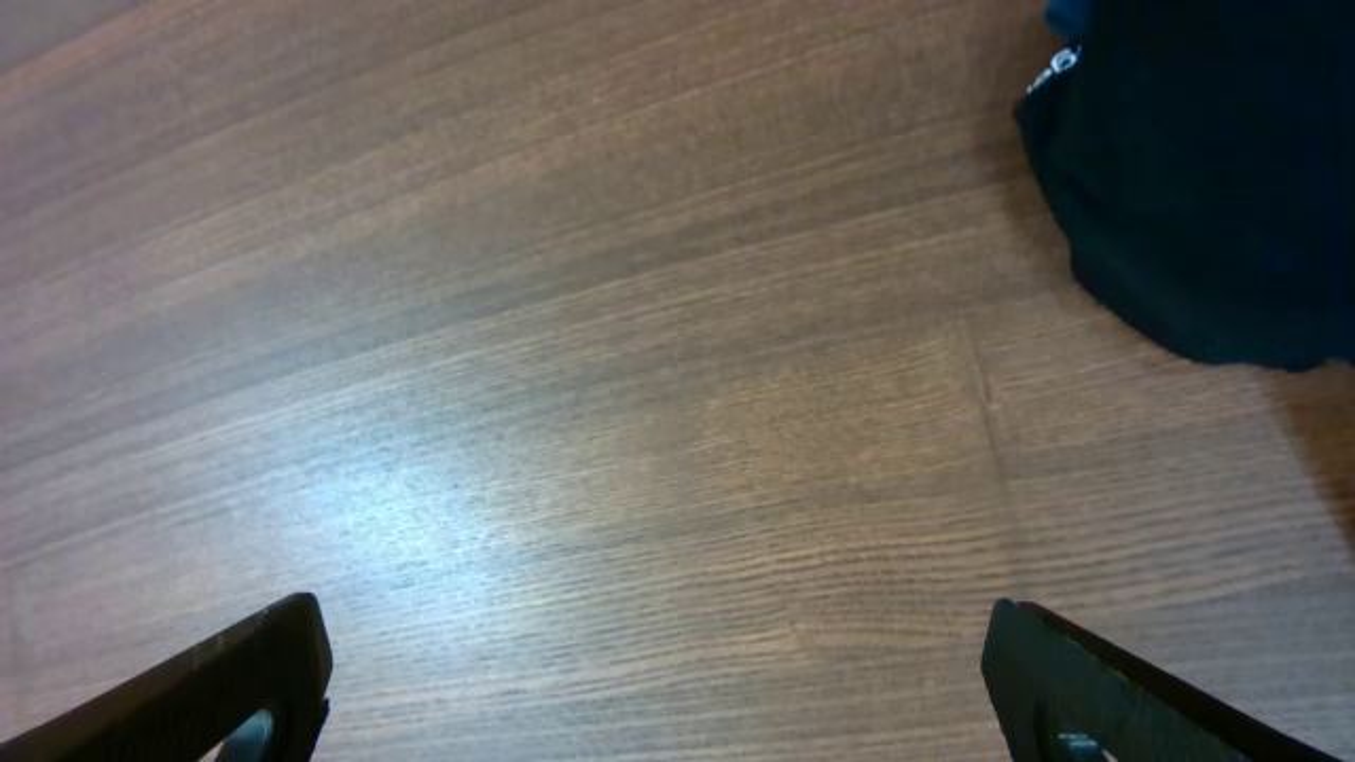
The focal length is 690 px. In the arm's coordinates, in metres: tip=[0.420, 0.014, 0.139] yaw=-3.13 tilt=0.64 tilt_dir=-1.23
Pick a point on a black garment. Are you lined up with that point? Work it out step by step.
Black garment: at (1188, 130)
Going straight down, the gripper lands at: (773, 550)
Error right in the picture ≈ 0.126 m
Error up in the picture ≈ 0.126 m
Picture right, in the arm's axes = (cos(yaw), sin(yaw)) = (cos(-3.13), sin(-3.13)) = (-1.000, -0.012)
Picture up, in the arm's axes = (-sin(yaw), cos(yaw)) = (0.012, -1.000)
Move = error right × picture right + error up × picture up = 0.126 × (-1.000, -0.012) + 0.126 × (0.012, -1.000) = (-0.124, -0.128) m
Target = tip + move = (0.420, 0.014) + (-0.124, -0.128) = (0.296, -0.114) m
Distance to move = √((-0.124)² + (-0.128)²) = 0.178 m
Lined up (within 0.02 m)? 0.178 ≥ 0.02, so no
